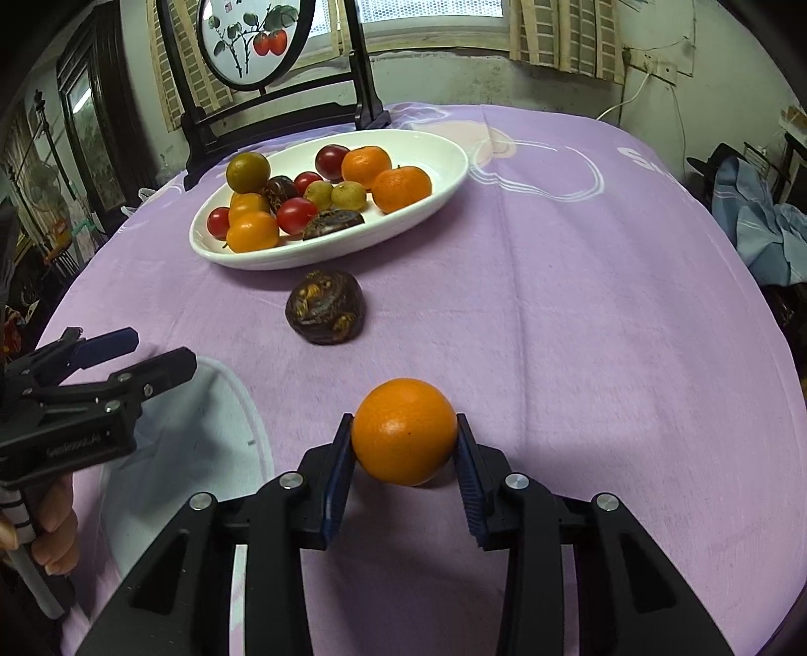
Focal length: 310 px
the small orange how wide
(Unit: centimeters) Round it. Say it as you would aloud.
four centimetres
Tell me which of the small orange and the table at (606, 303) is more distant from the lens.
the table
